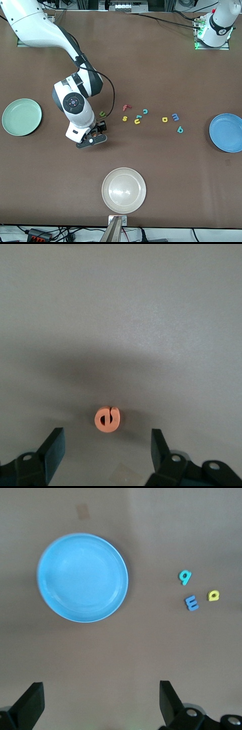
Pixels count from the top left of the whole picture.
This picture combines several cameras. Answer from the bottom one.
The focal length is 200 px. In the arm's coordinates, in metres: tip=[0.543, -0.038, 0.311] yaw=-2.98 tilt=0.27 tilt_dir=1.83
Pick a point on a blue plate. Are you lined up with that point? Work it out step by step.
Blue plate: pixel (82, 578)
Where the gripper would land: (106, 590)
Offset right in the image ~ -0.054 m
Offset up in the image ~ 0.030 m
Image right, in the arm's axes = (cos(yaw), sin(yaw)) = (cos(-2.98), sin(-2.98)) = (-0.987, -0.161)
Image up, in the arm's axes = (-sin(yaw), cos(yaw)) = (0.161, -0.987)
Move = offset right * image right + offset up * image up = -0.054 * (-0.987, -0.161) + 0.030 * (0.161, -0.987) = (0.058, -0.021) m
Target = tip + move = (0.543, -0.038) + (0.058, -0.021) = (0.601, -0.059) m
Distance to move = sqrt(0.058**2 + (-0.021)**2) = 0.062 m
Lined up (within 0.02 m)? 0.062 >= 0.02, so no
